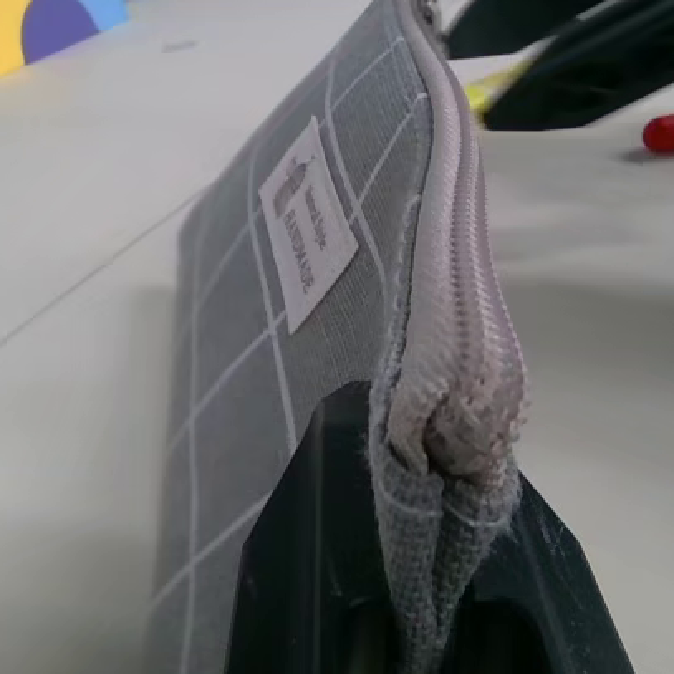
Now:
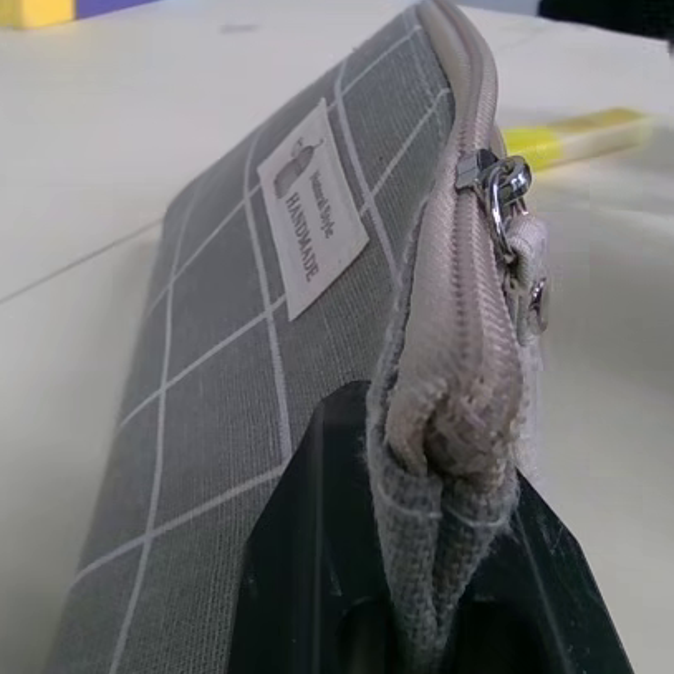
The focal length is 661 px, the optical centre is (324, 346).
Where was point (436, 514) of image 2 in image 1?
on the gripper
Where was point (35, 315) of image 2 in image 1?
[66, 324]
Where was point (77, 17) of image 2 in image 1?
[26, 62]
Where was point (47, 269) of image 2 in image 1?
[64, 286]
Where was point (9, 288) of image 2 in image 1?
[37, 308]
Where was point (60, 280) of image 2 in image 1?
[78, 293]
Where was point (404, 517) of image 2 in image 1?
on the gripper
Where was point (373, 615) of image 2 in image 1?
on the gripper
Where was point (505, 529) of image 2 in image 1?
on the gripper
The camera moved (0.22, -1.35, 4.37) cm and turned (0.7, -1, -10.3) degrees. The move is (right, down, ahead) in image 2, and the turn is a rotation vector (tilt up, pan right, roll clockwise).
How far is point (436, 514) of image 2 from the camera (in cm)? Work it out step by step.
Same point in image 1: it moves with the camera, so can't triangulate
Depth ≈ 6.0 cm
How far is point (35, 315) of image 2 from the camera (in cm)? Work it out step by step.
Same point in image 1: (66, 324)
Lens distortion: small
Without the rotation = (66, 324) rotated by (-0.7, 1, 10.3) degrees = (87, 288)
Shift in x = 87 - 35 = 52 px
Pixels from centre = 87 - 324 = -237 px
Depth = (focal length × move right - pixels from centre × move ahead) / shift = (661 × 0.22 - (-237) × 4.37) / 52 = (145.42 - (-1035.69)) / 52 = 1181.11 / 52 = 22.7 cm
